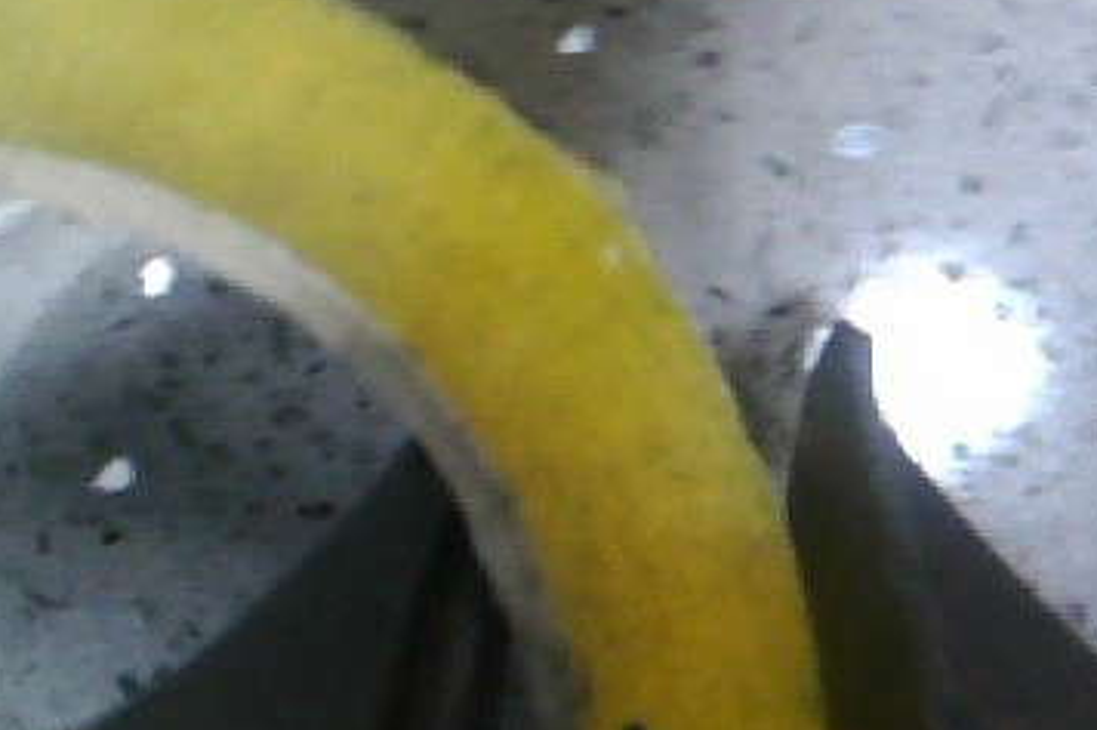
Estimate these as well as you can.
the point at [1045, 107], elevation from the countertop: 0 mm.
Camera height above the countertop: 139 mm.
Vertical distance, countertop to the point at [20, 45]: 49 mm.
